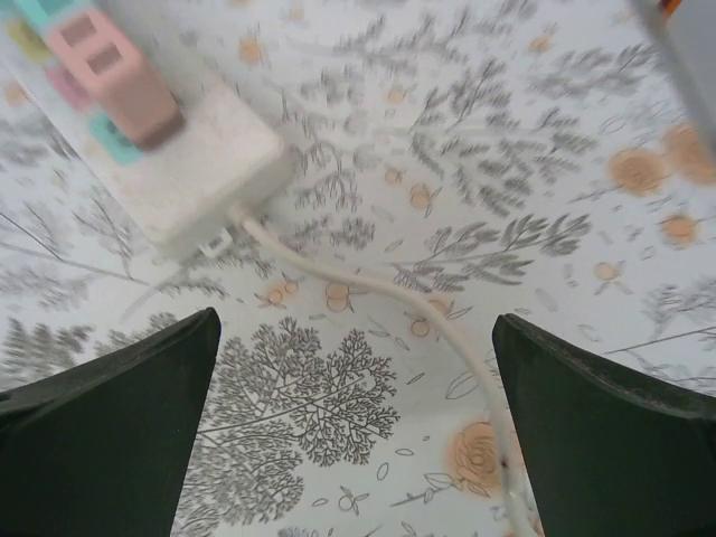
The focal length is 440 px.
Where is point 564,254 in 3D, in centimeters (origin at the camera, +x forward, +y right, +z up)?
(22.3, 10.4, 0.6)

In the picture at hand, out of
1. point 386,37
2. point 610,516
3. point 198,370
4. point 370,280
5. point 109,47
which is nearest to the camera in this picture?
point 610,516

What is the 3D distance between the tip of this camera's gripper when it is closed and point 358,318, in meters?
0.06

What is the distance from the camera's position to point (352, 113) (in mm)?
252

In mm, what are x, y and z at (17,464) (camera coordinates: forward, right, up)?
(63, -49, -28)

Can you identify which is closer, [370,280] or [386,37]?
[370,280]

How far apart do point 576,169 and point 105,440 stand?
0.24 meters

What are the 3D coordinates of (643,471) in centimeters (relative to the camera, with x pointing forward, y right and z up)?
(7.1, 4.6, -3.3)

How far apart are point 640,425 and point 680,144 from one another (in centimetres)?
24.0

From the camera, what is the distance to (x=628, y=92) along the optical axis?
0.26 metres

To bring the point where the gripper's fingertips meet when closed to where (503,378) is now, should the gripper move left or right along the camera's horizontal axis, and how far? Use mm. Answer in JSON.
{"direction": "right", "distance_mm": 48}

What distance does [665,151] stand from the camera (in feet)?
0.80

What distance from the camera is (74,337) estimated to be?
208 mm

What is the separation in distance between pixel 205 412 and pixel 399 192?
14.4 centimetres

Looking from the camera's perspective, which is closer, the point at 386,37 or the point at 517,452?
the point at 517,452

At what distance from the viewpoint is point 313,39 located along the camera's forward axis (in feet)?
0.89

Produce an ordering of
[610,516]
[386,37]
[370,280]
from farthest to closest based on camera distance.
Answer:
1. [386,37]
2. [370,280]
3. [610,516]

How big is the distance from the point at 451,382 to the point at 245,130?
0.15m

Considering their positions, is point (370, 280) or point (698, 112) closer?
point (370, 280)

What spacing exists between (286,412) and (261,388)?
0.052 ft

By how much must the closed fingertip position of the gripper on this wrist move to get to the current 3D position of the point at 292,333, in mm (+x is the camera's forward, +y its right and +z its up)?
(60, -30, -13)

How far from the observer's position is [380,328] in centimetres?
21.0

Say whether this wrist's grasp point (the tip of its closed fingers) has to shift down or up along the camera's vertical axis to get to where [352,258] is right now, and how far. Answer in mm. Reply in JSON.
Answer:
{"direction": "up", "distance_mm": 23}

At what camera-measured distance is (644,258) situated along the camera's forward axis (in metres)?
0.22

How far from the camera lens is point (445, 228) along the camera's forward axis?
22.8cm

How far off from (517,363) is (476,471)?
0.286 feet

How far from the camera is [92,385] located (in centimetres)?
8.3
